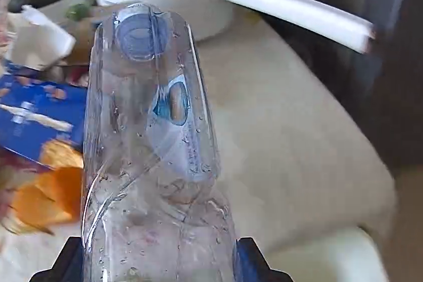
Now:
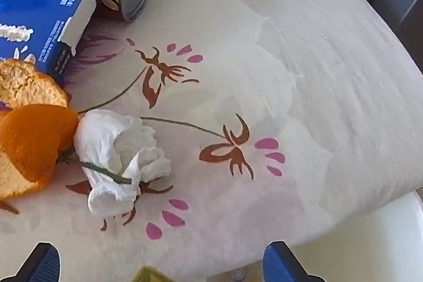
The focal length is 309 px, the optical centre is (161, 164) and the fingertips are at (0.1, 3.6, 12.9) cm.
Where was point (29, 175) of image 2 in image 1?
[66, 208]
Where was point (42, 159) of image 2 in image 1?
[74, 198]
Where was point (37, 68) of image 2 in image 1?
[74, 148]
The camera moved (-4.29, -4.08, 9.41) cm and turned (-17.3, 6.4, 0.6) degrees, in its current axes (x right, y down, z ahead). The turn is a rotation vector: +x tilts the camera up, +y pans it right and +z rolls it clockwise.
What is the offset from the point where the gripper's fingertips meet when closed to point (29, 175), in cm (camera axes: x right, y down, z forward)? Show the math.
Same point in image 1: (66, 208)
Lens distortion: large, but it mostly cancels out here
With the camera's turn undone = (66, 208) rotated by (17.3, -6.4, -0.6) degrees = (26, 115)
Disparity in y = 115 − 175 = -60 px
Pixels from centre = 115 − 164 = -49 px
Depth = (focal length × move down − pixels from centre × move ahead) ÷ disparity = (309 × (-4.08) − (-49) × 9.41) ÷ (-60) = (-1260.72 − (-461.09)) ÷ (-60) = -799.63 ÷ (-60) = 13.3 cm
Right of the camera ≈ -6.1 cm
Down from the camera ≈ 0.5 cm
From the fingertips = (right, down, depth) − fingertips = (-6.1, 0.5, 13.3) − (0.1, 3.6, 12.9) = (-6.2, -3.1, 0.4) cm
Would closing now pinch that exact spot? no
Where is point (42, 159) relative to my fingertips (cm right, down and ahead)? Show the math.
Same point in image 1: (74, 198)
Lens distortion: too large to triangulate
Depth ≈ 13.8 cm
Right of the camera ≈ -5.6 cm
Down from the camera ≈ -0.2 cm
From the fingertips = (right, down, depth) − fingertips = (-5.6, -0.2, 13.8) − (0.1, 3.6, 12.9) = (-5.7, -3.8, 0.9) cm
Would closing now pinch that exact spot? no
